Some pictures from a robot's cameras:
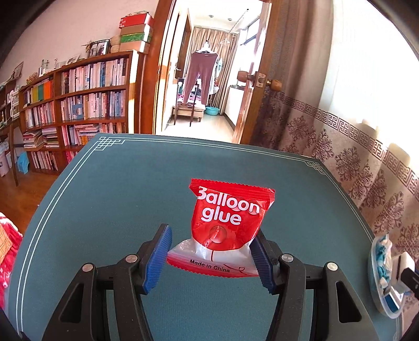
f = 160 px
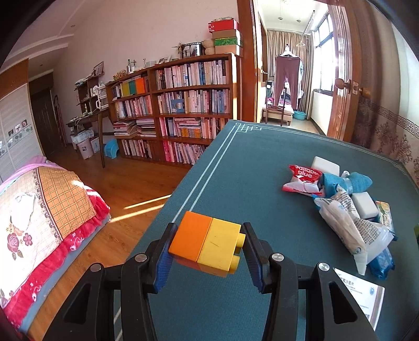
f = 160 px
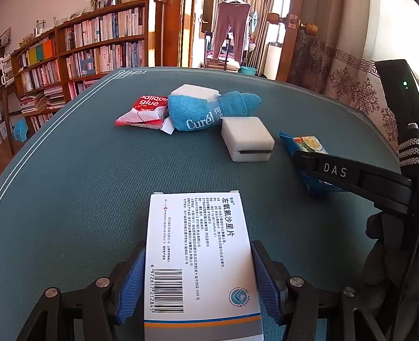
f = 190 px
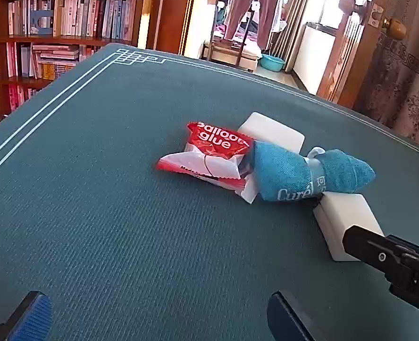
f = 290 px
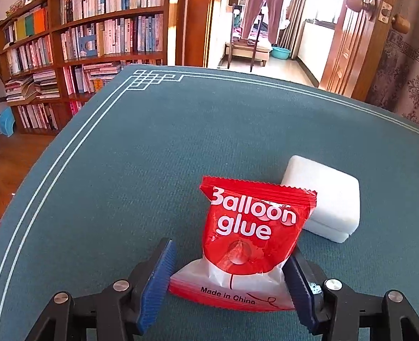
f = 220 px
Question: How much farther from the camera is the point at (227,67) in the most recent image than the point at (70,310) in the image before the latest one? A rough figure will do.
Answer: 104 inches

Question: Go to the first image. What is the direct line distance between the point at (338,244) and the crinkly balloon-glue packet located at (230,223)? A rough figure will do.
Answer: 12 inches

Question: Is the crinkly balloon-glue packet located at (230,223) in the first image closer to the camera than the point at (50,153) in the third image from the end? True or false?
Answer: True

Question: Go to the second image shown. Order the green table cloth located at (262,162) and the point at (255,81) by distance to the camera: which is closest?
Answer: The green table cloth located at (262,162)

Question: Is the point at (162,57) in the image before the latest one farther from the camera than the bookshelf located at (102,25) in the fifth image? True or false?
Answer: False

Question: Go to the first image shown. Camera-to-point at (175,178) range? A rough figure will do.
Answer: 12 inches

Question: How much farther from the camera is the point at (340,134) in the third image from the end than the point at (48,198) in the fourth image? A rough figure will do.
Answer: 5 inches

